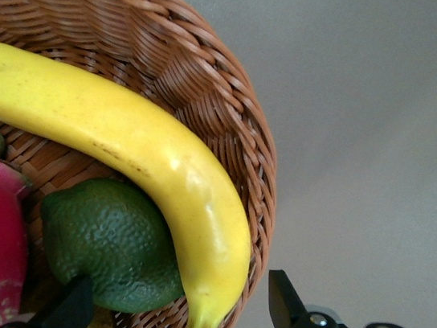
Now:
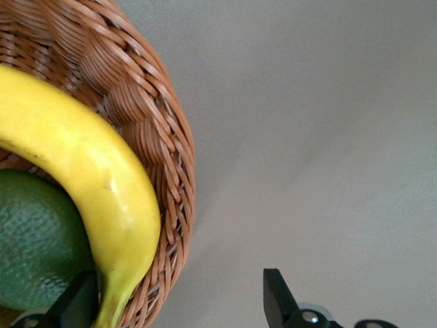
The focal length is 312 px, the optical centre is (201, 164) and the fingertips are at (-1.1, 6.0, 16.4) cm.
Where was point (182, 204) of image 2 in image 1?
[262, 216]
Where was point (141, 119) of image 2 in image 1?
[222, 133]
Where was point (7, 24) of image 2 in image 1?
[91, 43]
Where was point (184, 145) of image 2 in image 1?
[266, 157]
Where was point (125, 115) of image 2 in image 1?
[203, 128]
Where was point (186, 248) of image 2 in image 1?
[265, 261]
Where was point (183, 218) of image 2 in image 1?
[263, 230]
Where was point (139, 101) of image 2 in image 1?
[223, 116]
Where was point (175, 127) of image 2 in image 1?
[258, 140]
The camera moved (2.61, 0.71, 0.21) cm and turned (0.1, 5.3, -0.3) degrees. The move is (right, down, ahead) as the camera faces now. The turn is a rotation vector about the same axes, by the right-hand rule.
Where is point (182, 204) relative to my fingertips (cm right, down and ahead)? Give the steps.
In image 1: (262, 216)
Lens distortion: small
Corrected for the turn = (262, 216) rotated by (-0.1, -5.3, 0.3) degrees = (232, 216)
Parallax in x = 232 - 182 = 50 px
Pixels from centre = 232 - 201 = 31 px
Depth = (focal length * move right - pixels from centre * move ahead) / parallax = (312 * 2.61 - 31 * 0.21) / 50 = (814.32 - 6.51) / 50 = 807.81 / 50 = 16.2 cm
Right of the camera = (x - centre x) * depth / focal length = (182 - 201) * 16.2 / 312 = -1.0 cm
Down from the camera = (y - centre y) * depth / focal length = (204 - 164) * 16.2 / 312 = 2.1 cm
Offset = (right, down, depth) - fingertips = (-1.0, 2.1, 16.2) - (-1.1, 6.0, 16.4) = (0.1, -3.9, -0.2) cm
Between the fingers? no
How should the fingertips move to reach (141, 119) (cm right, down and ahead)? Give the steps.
In image 1: (222, 133)
Lens distortion: small
Corrected for the turn = (222, 133) rotated by (-0.1, -5.3, 0.3) degrees = (193, 134)
Parallax in x = 193 - 141 = 52 px
Pixels from centre = 193 - 201 = -8 px
Depth = (focal length * move right - pixels from centre * move ahead) / parallax = (312 * 2.61 - (-8) * 0.21) / 52 = (814.32 - (-1.68)) / 52 = 816 / 52 = 15.7 cm
Right of the camera = (x - centre x) * depth / focal length = (141 - 201) * 15.7 / 312 = -3.0 cm
Down from the camera = (y - centre y) * depth / focal length = (119 - 164) * 15.7 / 312 = -2.3 cm
Offset = (right, down, depth) - fingertips = (-3.0, -2.3, 15.7) - (-1.1, 6.0, 16.4) = (-1.9, -8.3, -0.7) cm
Between the fingers? no
